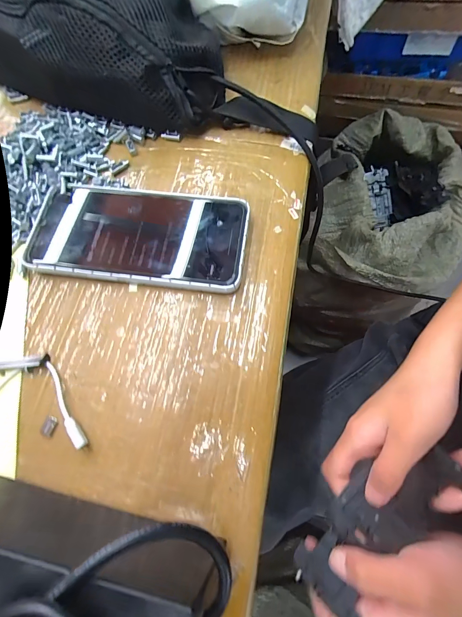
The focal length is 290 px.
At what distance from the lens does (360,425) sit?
0.690ft

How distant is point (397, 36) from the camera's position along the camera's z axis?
0.612 m

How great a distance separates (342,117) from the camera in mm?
745

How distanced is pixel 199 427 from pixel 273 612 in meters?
0.389

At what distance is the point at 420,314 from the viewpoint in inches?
16.41

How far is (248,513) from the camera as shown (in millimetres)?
169

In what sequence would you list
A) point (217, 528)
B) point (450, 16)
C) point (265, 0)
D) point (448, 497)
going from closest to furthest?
point (217, 528) → point (448, 497) → point (265, 0) → point (450, 16)

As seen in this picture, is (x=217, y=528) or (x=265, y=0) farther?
(x=265, y=0)

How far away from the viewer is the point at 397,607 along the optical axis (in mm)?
167

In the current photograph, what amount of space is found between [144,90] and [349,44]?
0.525 m

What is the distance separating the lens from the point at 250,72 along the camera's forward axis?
30.0 cm

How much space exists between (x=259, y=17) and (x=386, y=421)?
0.359m

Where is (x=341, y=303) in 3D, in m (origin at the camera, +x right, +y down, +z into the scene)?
(0.244, -0.011, 0.647)

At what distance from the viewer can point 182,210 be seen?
23.0cm

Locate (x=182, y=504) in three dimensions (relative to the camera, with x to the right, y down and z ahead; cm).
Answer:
(-2.8, 11.4, 17.1)

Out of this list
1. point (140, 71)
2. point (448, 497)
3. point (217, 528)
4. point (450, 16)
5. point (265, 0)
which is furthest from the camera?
point (450, 16)

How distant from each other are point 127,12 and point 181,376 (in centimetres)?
28.2

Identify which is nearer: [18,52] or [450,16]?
[18,52]

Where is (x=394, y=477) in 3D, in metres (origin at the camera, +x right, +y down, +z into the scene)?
(0.106, 0.109, 0.189)

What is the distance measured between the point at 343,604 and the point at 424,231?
493 mm

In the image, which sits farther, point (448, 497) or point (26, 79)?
point (26, 79)

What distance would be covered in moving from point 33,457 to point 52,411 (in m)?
0.028

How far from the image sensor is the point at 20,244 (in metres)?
0.238
